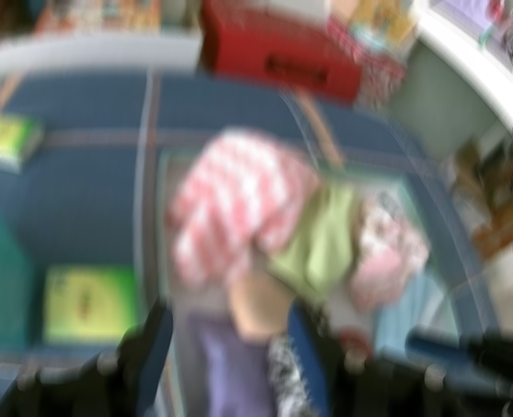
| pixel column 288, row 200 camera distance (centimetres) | 18 |
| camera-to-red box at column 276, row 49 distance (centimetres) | 47 |
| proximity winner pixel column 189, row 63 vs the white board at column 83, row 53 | white board at column 83, row 53 |
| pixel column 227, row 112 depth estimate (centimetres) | 33 |
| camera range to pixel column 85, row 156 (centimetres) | 23 |
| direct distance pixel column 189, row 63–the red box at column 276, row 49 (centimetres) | 17 |
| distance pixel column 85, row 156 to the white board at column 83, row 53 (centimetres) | 22 |
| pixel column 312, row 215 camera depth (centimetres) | 22 |
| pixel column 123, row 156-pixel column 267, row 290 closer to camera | pixel column 267, row 290 |
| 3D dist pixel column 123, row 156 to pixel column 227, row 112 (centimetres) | 14 |
